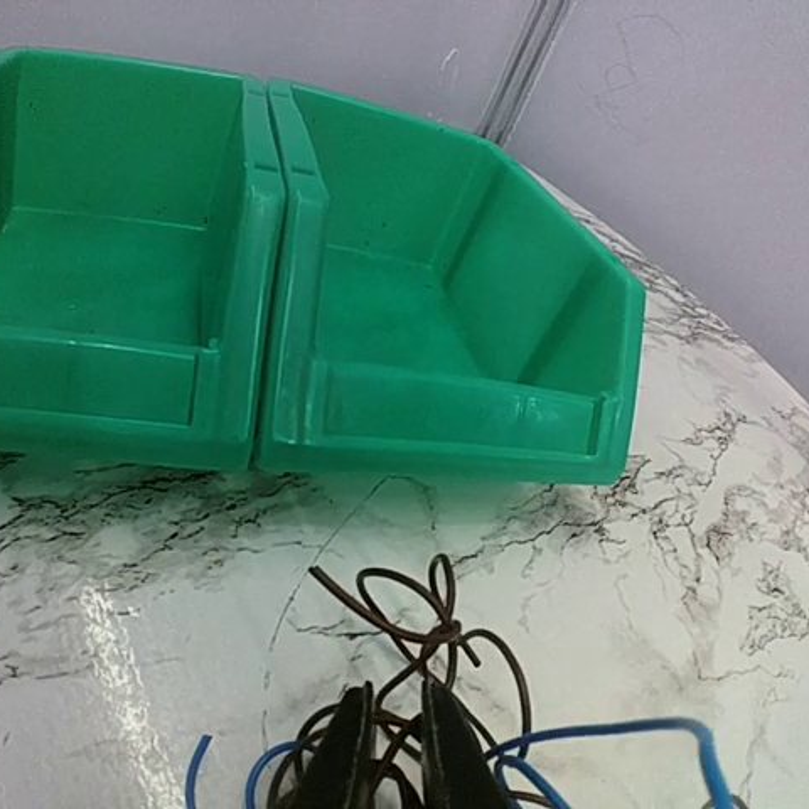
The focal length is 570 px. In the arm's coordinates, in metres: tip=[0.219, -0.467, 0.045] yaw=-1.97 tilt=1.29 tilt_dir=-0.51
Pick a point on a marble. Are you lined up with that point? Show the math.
Marble: pixel (54, 619)
Where the gripper would land if lowered vertically: (345, 754)
Offset right in the picture ~ -0.073 m
Offset up in the picture ~ 0.019 m
Picture right, in the arm's axes = (cos(yaw), sin(yaw)) = (cos(-1.97), sin(-1.97)) = (-0.389, -0.921)
Picture up, in the arm's axes = (-sin(yaw), cos(yaw)) = (0.921, -0.389)
Move = offset right * picture right + offset up * picture up = -0.073 * (-0.389, -0.921) + 0.019 * (0.921, -0.389) = (0.046, 0.060) m
Target = tip + move = (0.219, -0.467) + (0.046, 0.060) = (0.265, -0.407) m
Distance to move = sqrt(0.046**2 + 0.060**2) = 0.076 m
Lined up (within 0.02 m)? 0.076 >= 0.02, so no
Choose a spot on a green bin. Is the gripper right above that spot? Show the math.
Green bin: pixel (455, 327)
Where the gripper would land if lowered vertically: (345, 754)
Offset right in the picture ~ 0.042 m
Offset up in the picture ~ 0.189 m
Picture right, in the arm's axes = (cos(yaw), sin(yaw)) = (cos(-1.97), sin(-1.97)) = (-0.389, -0.921)
Picture up, in the arm's axes = (-sin(yaw), cos(yaw)) = (0.921, -0.389)
Move = offset right * picture right + offset up * picture up = 0.042 * (-0.389, -0.921) + 0.189 * (0.921, -0.389) = (0.158, -0.112) m
Target = tip + move = (0.219, -0.467) + (0.158, -0.112) = (0.377, -0.579) m
Distance to move = sqrt(0.158**2 + (-0.112)**2) = 0.194 m
Lined up (within 0.02 m)? 0.194 >= 0.02, so no
